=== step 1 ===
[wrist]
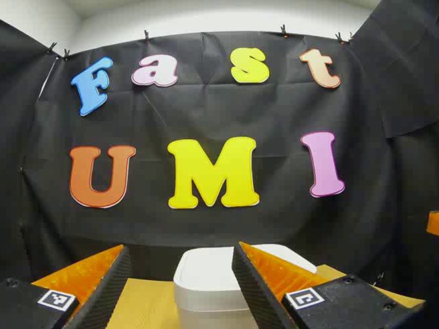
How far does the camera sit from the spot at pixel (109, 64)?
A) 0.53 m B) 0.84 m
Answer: B
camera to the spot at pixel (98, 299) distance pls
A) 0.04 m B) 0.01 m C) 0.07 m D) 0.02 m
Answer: C
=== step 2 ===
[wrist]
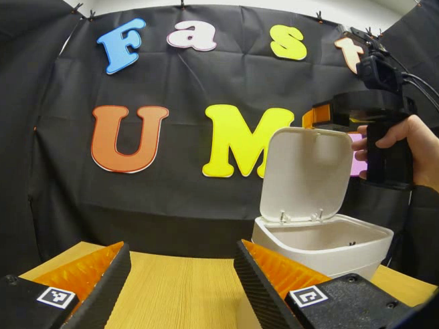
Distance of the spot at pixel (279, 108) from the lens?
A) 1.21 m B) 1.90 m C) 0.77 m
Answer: C
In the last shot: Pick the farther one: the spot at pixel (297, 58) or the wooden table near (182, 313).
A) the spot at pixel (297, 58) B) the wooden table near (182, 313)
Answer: A
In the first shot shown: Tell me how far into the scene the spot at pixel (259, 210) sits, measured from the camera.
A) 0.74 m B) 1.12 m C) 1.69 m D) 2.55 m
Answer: A
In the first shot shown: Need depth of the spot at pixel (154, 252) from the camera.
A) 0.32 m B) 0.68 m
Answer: B
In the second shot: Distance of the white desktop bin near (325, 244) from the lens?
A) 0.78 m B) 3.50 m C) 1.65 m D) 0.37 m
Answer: D
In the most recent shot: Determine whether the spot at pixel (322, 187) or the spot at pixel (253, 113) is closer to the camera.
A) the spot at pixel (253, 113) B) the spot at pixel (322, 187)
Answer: B
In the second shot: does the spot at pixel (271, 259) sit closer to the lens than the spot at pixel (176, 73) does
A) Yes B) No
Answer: A
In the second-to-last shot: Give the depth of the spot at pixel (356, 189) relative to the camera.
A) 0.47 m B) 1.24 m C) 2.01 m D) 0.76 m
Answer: D
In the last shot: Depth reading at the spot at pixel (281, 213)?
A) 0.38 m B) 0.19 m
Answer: A
